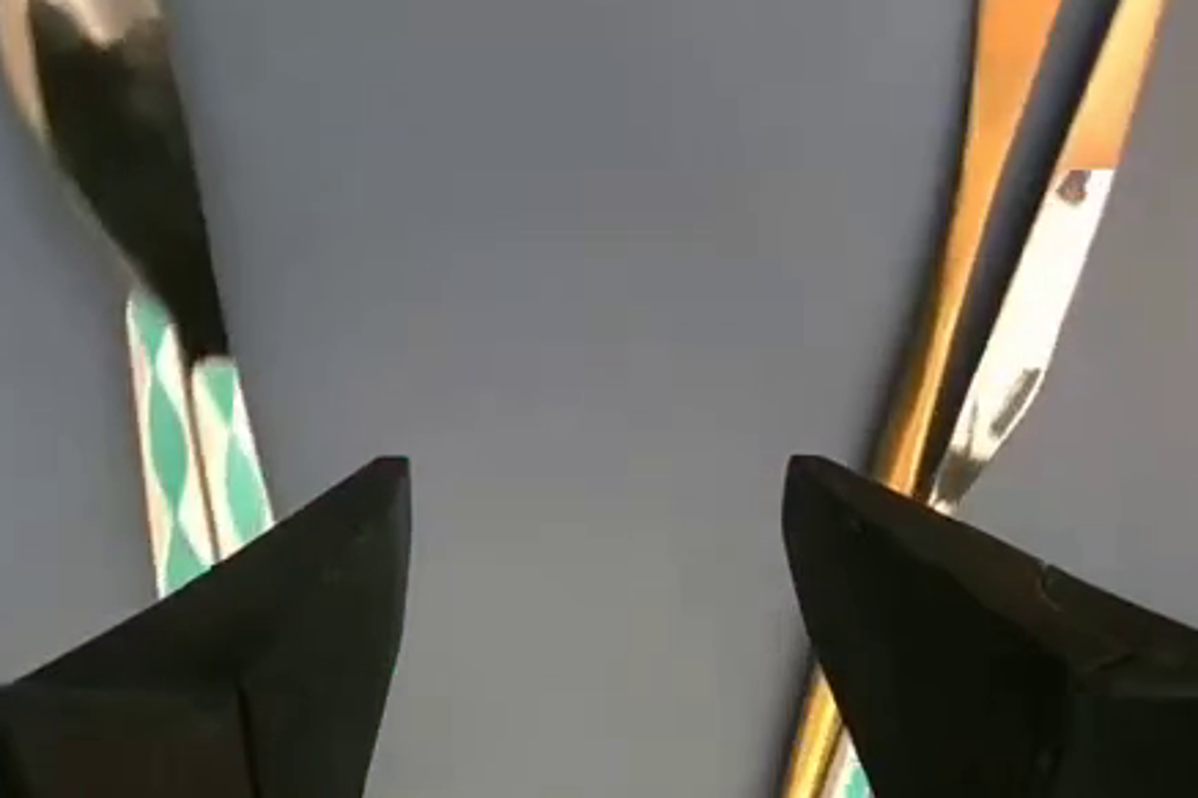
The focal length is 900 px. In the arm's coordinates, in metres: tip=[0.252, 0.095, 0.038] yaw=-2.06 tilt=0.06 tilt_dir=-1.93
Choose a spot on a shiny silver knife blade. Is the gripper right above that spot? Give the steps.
Shiny silver knife blade: at (1062, 234)
Going straight down, the gripper lands at: (577, 358)
Offset right in the picture ≈ 0.085 m
Offset up in the picture ≈ 0.021 m
Picture right, in the arm's axes = (cos(yaw), sin(yaw)) = (cos(-2.06), sin(-2.06)) = (-0.470, -0.883)
Picture up, in the arm's axes = (-sin(yaw), cos(yaw)) = (0.883, -0.470)
Move = offset right × picture right + offset up × picture up = 0.085 × (-0.470, -0.883) + 0.021 × (0.883, -0.470) = (-0.021, -0.085) m
Goal = tip + move = (0.252, 0.095) + (-0.021, -0.085) = (0.231, 0.010) m
Distance to move = √((-0.021)² + (-0.085)²) = 0.088 m
Lined up (within 0.02 m)? 0.088 ≥ 0.02, so no
